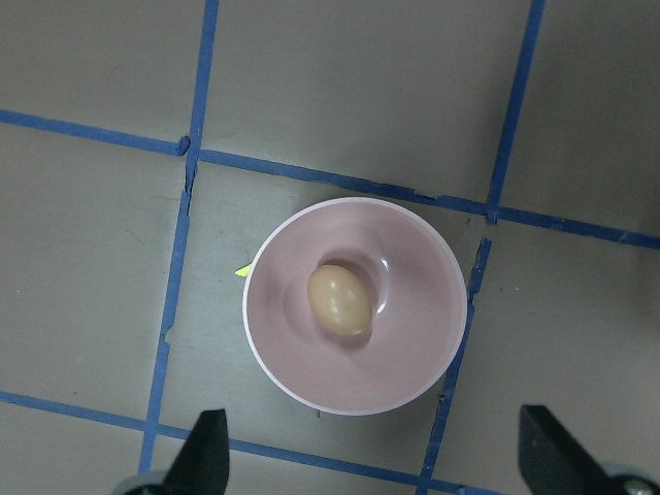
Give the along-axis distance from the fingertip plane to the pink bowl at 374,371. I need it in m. 0.196 m.
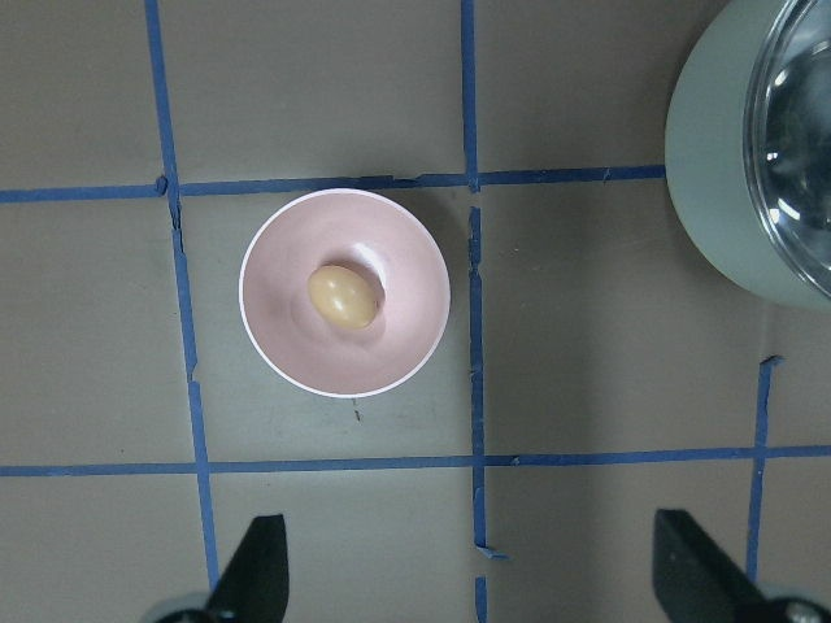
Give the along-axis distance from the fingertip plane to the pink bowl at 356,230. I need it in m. 0.318 m.
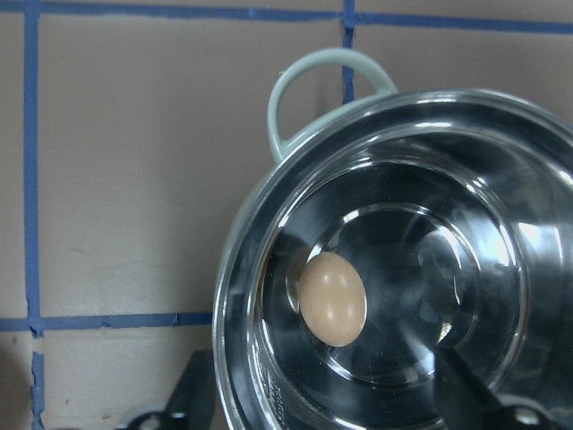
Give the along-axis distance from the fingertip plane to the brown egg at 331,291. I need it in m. 0.108 m.
